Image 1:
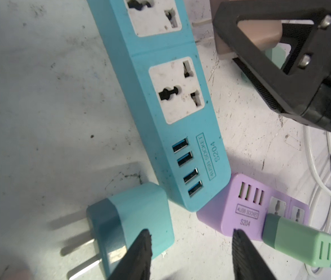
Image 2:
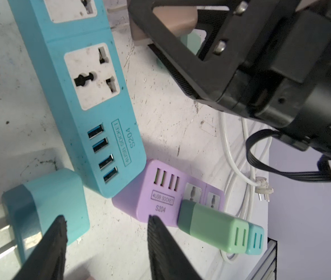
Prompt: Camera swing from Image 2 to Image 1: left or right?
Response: left

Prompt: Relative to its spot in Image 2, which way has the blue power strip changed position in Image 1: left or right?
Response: right

